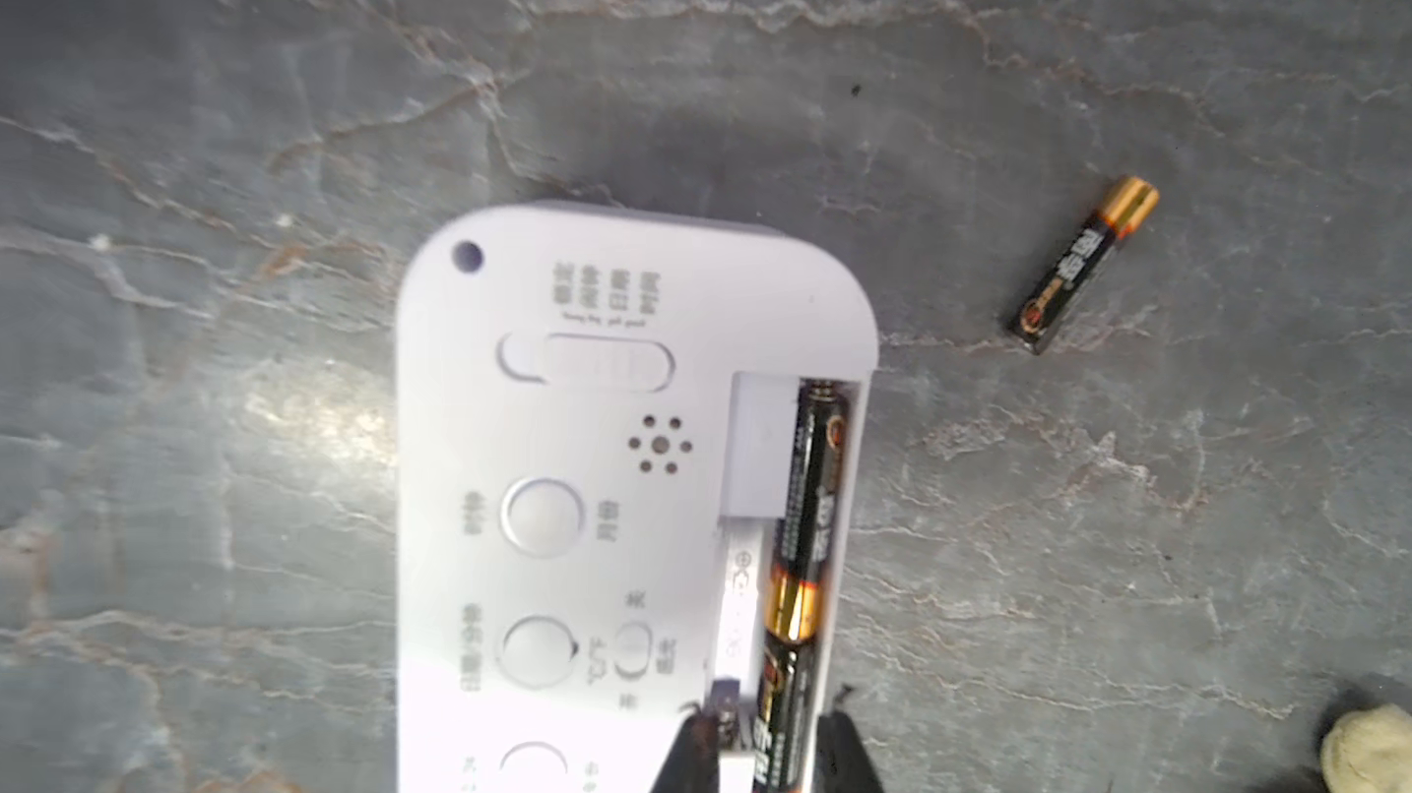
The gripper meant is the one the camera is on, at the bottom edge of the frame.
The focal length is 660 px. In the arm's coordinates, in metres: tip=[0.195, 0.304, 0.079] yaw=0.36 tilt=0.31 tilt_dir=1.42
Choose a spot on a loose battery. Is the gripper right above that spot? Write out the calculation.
Loose battery: at (1084, 263)
Going straight down, the gripper lands at: (744, 656)
Error right in the picture ≈ 0.084 m
Error up in the picture ≈ 0.064 m
Picture right, in the arm's axes = (cos(yaw), sin(yaw)) = (cos(0.36), sin(0.36)) = (0.936, 0.352)
Picture up, in the arm's axes = (-sin(yaw), cos(yaw)) = (-0.352, 0.936)
Move = error right × picture right + error up × picture up = 0.084 × (0.936, 0.352) + 0.064 × (-0.352, 0.936) = (0.056, 0.089) m
Goal = tip + move = (0.195, 0.304) + (0.056, 0.089) = (0.251, 0.393) m
Length of the move = √(0.056² + 0.089²) = 0.105 m
Lined up (within 0.02 m)? 0.105 ≥ 0.02, so no
